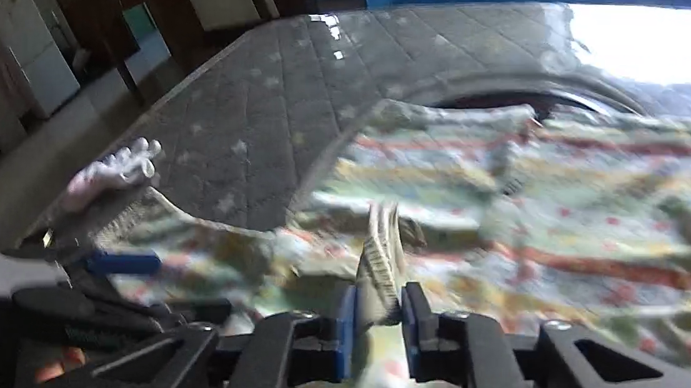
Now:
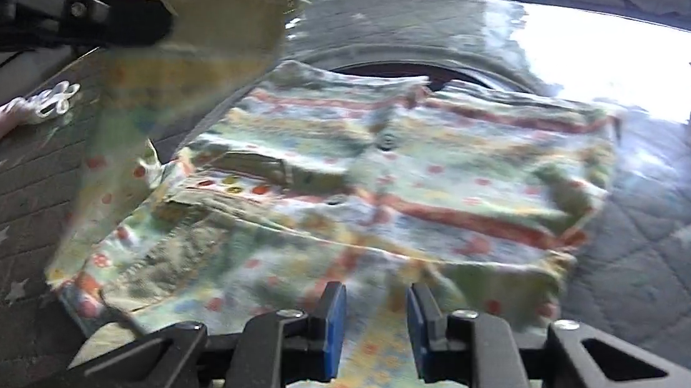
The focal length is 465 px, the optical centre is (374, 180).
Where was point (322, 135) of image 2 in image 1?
[443, 184]
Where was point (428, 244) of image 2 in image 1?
[577, 297]
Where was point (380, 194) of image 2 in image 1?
[519, 247]
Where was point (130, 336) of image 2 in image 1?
out of view
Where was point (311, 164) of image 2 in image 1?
[440, 220]
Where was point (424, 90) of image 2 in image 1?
[533, 122]
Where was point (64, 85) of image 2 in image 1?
[143, 142]
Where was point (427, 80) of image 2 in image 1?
[531, 109]
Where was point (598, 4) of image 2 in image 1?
out of view
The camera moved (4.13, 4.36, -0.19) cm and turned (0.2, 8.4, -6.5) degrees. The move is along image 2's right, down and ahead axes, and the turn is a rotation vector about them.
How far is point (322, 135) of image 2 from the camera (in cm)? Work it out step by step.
Match in image 1: (443, 184)
Lens distortion: small
With the camera's turn undone = (443, 184) rotated by (-0.2, -8.4, 6.5) degrees = (373, 189)
Disparity in y = 189 - 135 = 54 px
Pixels from centre = 189 - 180 = 9 px
Depth = (focal length * move down - pixels from centre * move ahead) / disparity = (465 * 4.36 - 9 * (-0.19)) / 54 = (2027.4 - (-1.71)) / 54 = 2029.11 / 54 = 37.6 cm
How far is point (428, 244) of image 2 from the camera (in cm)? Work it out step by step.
Match in image 1: (577, 297)
Lens distortion: too large to triangulate
Depth ~ 26.5 cm
